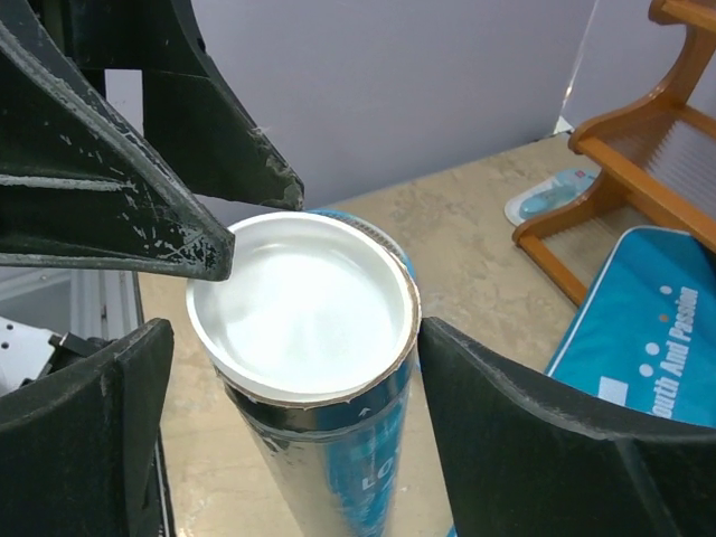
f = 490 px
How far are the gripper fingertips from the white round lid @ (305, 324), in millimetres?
9 millimetres.
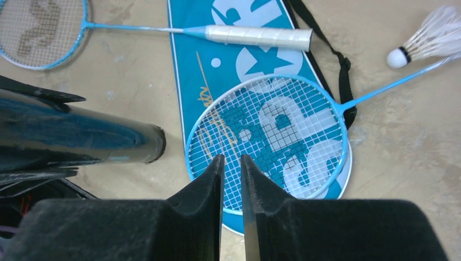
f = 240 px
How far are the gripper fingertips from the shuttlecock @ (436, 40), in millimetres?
324 millimetres.
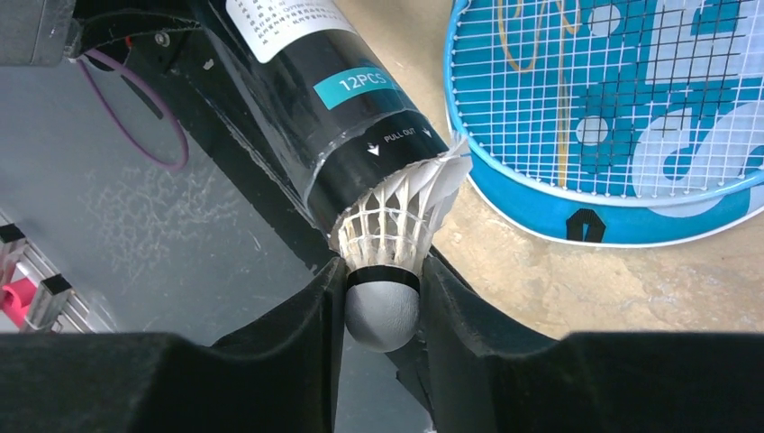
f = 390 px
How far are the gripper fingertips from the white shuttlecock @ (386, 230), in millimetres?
16 millimetres.
